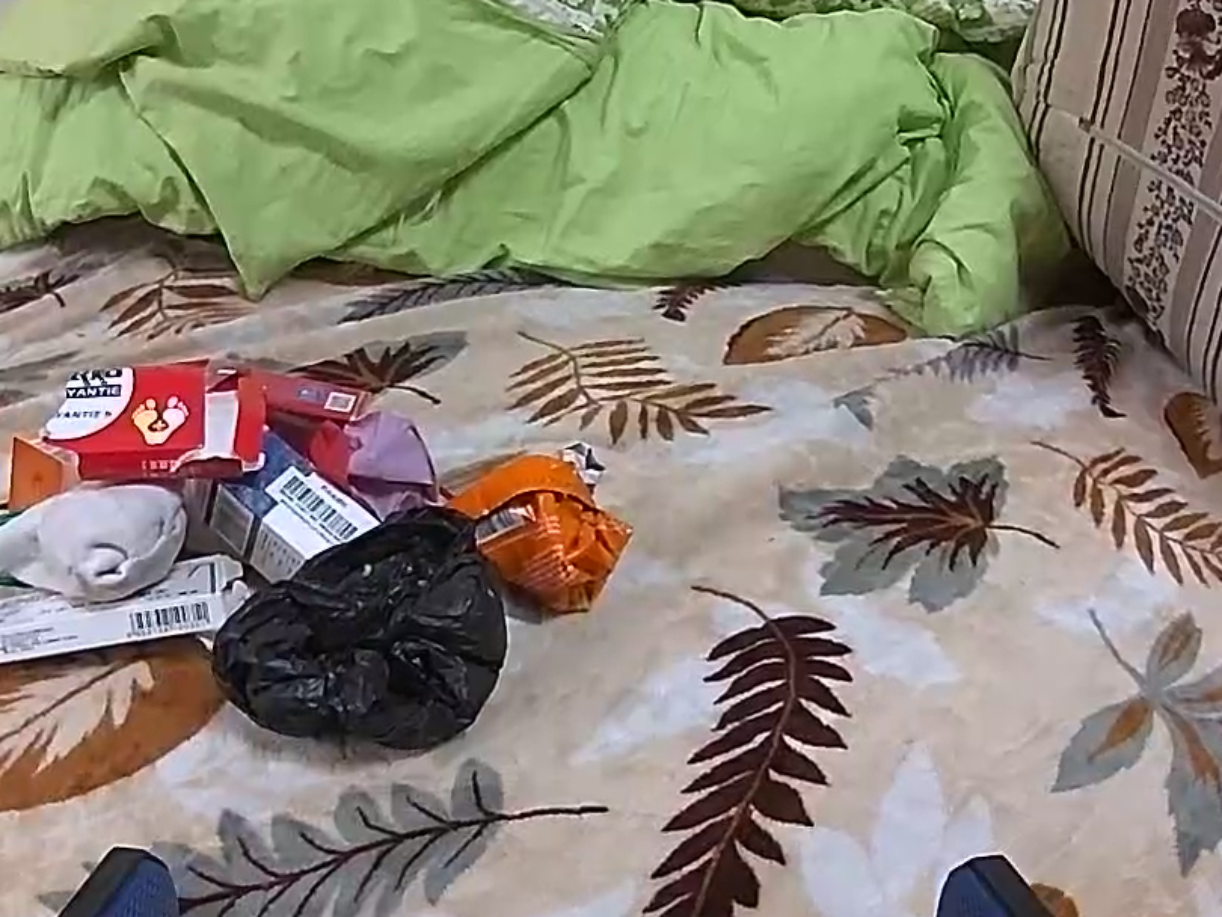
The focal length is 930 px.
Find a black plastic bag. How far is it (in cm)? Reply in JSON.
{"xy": [383, 638], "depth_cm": 31.8}
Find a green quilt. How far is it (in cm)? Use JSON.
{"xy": [459, 67], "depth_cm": 67.3}
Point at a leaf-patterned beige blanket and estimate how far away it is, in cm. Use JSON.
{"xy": [928, 604], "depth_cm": 40.5}
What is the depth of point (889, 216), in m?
0.744
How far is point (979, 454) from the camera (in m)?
0.521
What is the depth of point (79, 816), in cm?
28.8
